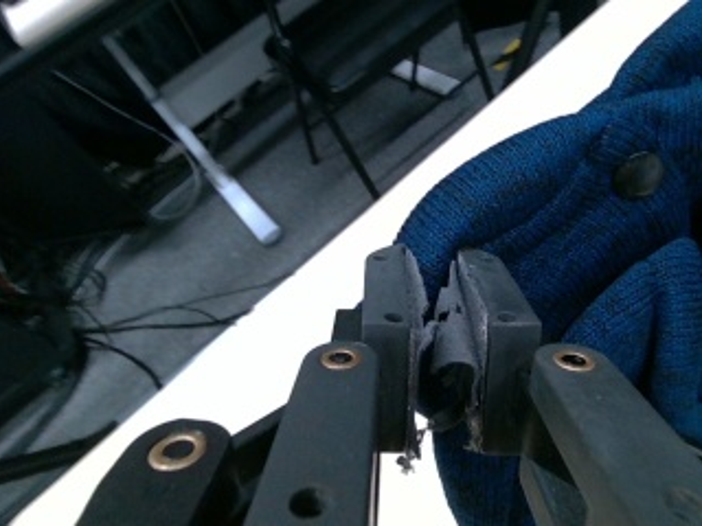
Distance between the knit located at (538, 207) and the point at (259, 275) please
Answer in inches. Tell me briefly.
It comes to 55.3 in.

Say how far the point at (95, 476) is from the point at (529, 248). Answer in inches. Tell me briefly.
Roughly 16.2 in.

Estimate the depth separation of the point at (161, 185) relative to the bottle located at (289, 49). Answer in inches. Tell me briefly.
I can't see the bottle here.

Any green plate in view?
no

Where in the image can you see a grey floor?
(145, 272)

